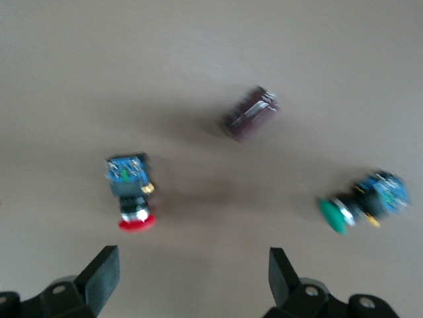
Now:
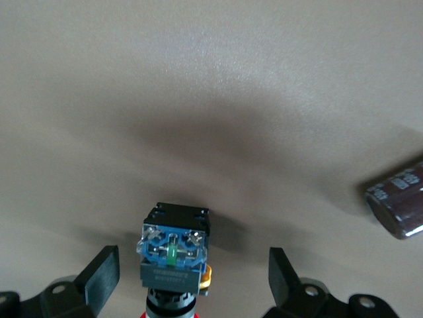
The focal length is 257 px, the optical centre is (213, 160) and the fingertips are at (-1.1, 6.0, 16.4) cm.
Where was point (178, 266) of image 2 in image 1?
[129, 181]
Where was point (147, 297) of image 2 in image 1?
[119, 205]
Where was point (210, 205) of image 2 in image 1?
[145, 150]
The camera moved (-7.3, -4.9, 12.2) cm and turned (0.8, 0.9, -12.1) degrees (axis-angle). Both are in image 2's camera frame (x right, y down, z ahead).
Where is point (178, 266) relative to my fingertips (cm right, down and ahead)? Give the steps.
Same point in image 1: (129, 181)
Lens distortion: small
With the camera's turn undone = (129, 181) rotated by (-0.8, -0.9, 12.1) degrees = (122, 166)
Disparity in y = 166 − 266 = -100 px
Pixels from centre = 166 − 160 = 6 px
Depth = (focal length × move down − pixels from centre × move ahead) ÷ disparity = (257 × (-4.9) − 6 × 12.2) ÷ (-100) = (-1259.3 − 73.2) ÷ (-100) = -1332.5 ÷ (-100) = 13.3 cm
Right of the camera = (x − centre x) × depth ÷ focal length = (178 − 213) × 13.3 ÷ 257 = -1.8 cm
Down from the camera = (y − centre y) × depth ÷ focal length = (266 − 160) × 13.3 ÷ 257 = 5.5 cm
Offset = (right, down, depth) − fingertips = (-1.8, 5.5, 13.3) − (-1.1, 6.0, 16.4) = (-0.7, -0.5, -3.1) cm
Would closing now pinch that exact spot? maybe
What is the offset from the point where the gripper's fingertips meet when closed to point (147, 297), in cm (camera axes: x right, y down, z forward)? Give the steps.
Same point in image 1: (119, 205)
Lens distortion: small
With the camera's turn undone = (119, 205) rotated by (-0.8, -0.9, 12.1) degrees = (106, 188)
Disparity in y = 188 − 297 = -109 px
Pixels from centre = 188 − 160 = 28 px
Depth = (focal length × move down − pixels from centre × move ahead) ÷ disparity = (257 × (-4.9) − 28 × 12.2) ÷ (-109) = (-1259.3 − 341.6) ÷ (-109) = -1600.9 ÷ (-109) = 14.7 cm
Right of the camera ≈ -3.8 cm
Down from the camera ≈ 8.0 cm
Offset = (right, down, depth) − fingertips = (-3.8, 8.0, 14.7) − (-1.1, 6.0, 16.4) = (-2.7, 2.0, -1.7) cm
Would closing now pinch that exact spot? maybe
